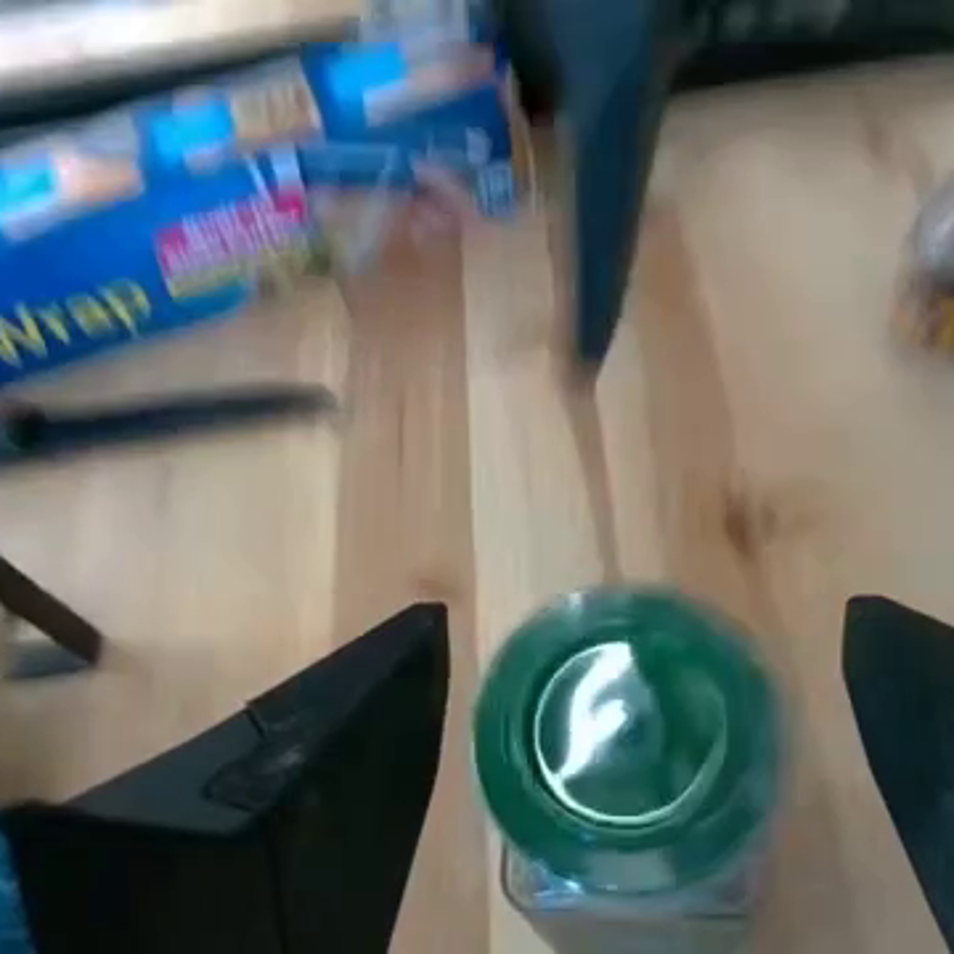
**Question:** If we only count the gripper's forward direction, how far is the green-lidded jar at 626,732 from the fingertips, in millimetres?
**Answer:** roughly 6 mm

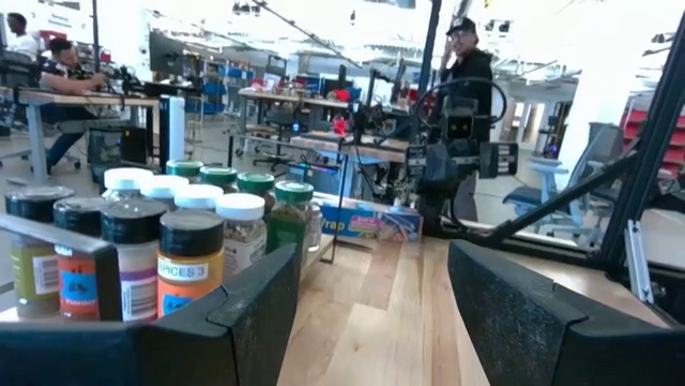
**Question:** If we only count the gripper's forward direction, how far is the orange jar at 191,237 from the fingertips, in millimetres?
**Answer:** roughly 117 mm

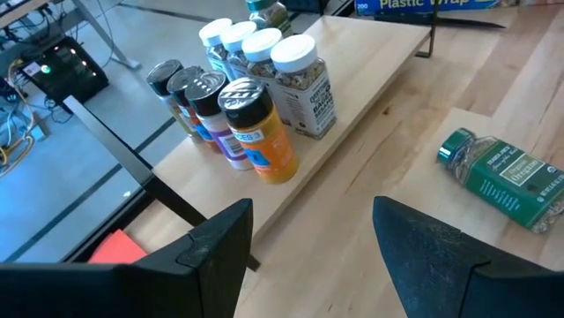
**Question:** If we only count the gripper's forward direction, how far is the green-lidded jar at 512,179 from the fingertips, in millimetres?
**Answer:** roughly 127 mm

